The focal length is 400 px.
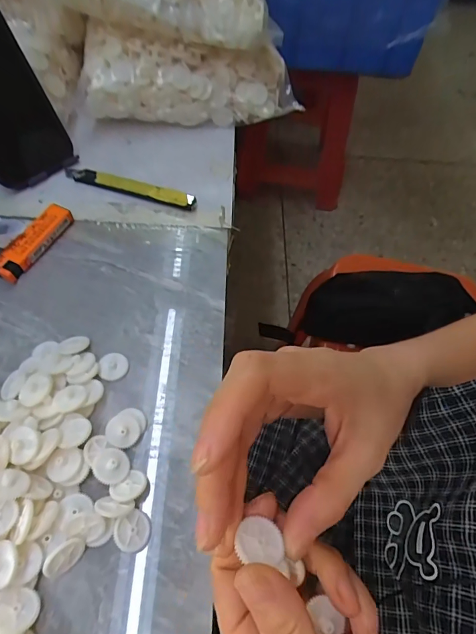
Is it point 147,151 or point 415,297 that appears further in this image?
point 415,297

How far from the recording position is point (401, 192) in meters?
1.589

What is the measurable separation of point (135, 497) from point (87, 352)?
110 mm

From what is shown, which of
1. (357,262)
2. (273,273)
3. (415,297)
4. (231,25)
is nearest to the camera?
(231,25)

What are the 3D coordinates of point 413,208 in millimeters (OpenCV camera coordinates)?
(680, -422, 1546)

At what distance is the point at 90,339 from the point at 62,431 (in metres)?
0.076

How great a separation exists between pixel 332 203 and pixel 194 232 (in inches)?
52.03

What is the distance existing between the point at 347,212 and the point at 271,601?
1.468m

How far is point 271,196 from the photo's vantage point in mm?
1526

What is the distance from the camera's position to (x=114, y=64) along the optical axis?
0.398 meters

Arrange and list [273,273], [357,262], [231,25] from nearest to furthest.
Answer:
[231,25]
[357,262]
[273,273]

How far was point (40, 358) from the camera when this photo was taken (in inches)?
11.29

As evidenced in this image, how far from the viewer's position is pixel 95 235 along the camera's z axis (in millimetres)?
361

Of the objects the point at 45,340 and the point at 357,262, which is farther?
the point at 357,262

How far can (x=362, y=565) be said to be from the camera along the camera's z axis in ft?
0.876

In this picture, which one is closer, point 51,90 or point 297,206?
point 51,90

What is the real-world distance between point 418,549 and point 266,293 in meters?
1.079

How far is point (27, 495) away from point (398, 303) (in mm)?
515

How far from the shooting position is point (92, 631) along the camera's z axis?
0.696 ft

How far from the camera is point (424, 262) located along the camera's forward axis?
1.390 meters

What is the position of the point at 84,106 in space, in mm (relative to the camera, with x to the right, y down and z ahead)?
(-157, -214, 406)

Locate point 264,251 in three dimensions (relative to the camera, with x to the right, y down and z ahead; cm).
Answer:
(9.1, -22.5, 137.3)

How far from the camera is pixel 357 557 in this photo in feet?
0.887
